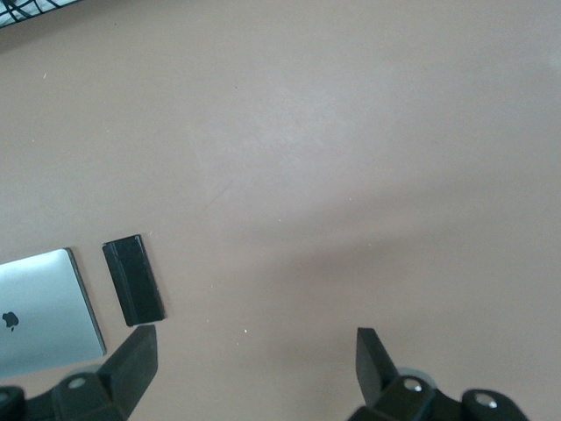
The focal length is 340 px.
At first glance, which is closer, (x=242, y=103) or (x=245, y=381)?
(x=242, y=103)

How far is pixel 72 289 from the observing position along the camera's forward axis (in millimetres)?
605

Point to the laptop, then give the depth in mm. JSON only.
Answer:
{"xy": [44, 307], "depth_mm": 616}

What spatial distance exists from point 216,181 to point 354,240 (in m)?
0.243

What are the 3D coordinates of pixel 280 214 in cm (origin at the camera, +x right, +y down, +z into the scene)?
(-0.4, 0.4, 55.3)

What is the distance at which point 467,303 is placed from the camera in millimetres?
541

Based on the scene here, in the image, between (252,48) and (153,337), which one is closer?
(153,337)

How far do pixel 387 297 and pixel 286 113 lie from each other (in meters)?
0.338

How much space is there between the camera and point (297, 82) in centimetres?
52.1

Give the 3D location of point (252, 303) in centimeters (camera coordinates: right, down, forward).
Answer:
(-5.3, 15.6, 58.0)

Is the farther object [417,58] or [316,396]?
[316,396]

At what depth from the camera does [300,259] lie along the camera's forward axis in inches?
22.05

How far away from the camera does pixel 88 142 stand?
0.571 m

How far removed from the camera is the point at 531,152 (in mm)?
499

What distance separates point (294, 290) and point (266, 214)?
13.7 centimetres

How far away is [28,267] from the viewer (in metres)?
0.608

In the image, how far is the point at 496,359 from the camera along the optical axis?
549 mm

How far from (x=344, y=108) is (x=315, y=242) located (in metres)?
0.215
